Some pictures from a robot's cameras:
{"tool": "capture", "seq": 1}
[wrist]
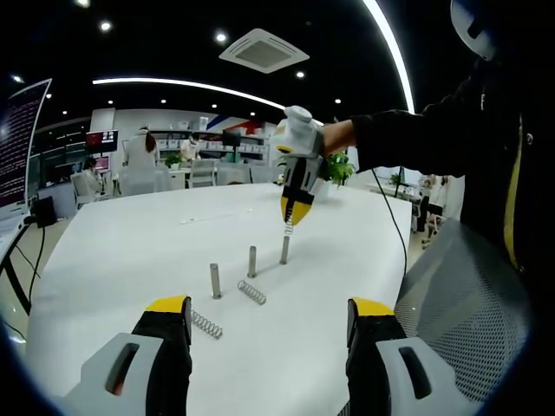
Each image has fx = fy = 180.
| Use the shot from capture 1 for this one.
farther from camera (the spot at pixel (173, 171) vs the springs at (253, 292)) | the spot at pixel (173, 171) |
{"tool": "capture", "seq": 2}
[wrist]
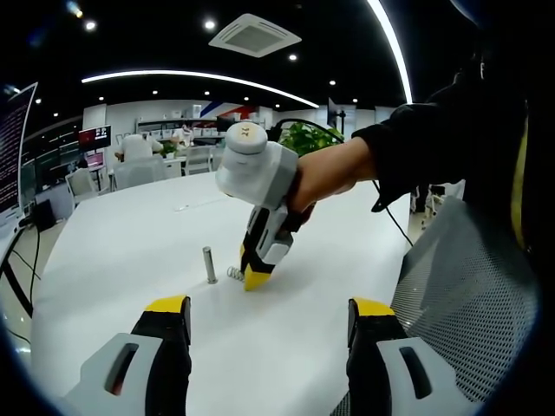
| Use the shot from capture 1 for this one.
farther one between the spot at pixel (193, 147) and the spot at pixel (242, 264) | the spot at pixel (193, 147) |
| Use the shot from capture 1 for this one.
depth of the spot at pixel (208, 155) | 5110 mm |
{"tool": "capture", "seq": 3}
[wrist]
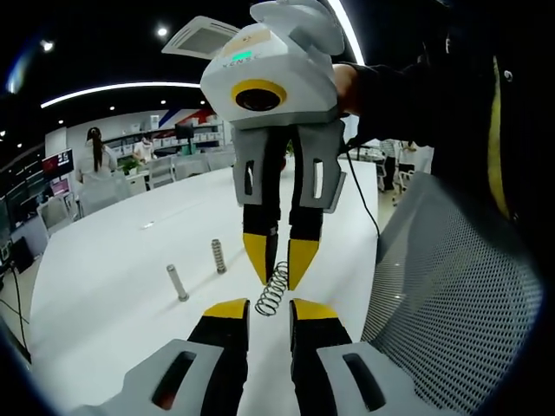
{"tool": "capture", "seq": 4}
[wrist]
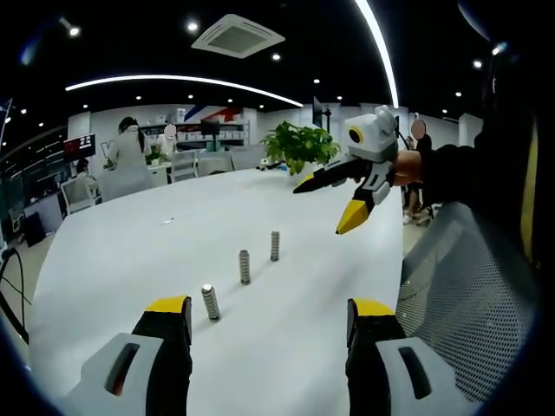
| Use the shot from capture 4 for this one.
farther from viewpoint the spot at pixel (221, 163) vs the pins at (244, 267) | the spot at pixel (221, 163) |
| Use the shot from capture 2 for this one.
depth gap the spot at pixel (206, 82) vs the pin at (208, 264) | 3705 mm |
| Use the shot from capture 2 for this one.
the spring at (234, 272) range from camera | 274 mm |
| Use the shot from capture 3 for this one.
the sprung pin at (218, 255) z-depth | 274 mm |
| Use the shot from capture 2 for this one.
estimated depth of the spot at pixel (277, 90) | 4260 mm |
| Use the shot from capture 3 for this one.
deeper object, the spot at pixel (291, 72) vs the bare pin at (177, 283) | the bare pin at (177, 283) |
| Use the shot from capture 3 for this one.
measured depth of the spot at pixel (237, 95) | 77 mm |
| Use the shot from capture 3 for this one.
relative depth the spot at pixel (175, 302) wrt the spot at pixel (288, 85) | 143 mm |
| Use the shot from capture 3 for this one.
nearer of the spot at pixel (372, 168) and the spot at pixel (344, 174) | the spot at pixel (344, 174) |
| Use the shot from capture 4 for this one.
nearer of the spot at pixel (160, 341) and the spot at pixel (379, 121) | the spot at pixel (160, 341) |
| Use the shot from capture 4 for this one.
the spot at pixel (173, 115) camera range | 4438 mm |
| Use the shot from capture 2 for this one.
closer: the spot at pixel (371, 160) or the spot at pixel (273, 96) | the spot at pixel (371, 160) |
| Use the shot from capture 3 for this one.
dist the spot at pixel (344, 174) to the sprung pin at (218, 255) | 225 mm |
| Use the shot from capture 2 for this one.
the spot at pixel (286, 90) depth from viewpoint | 4409 mm |
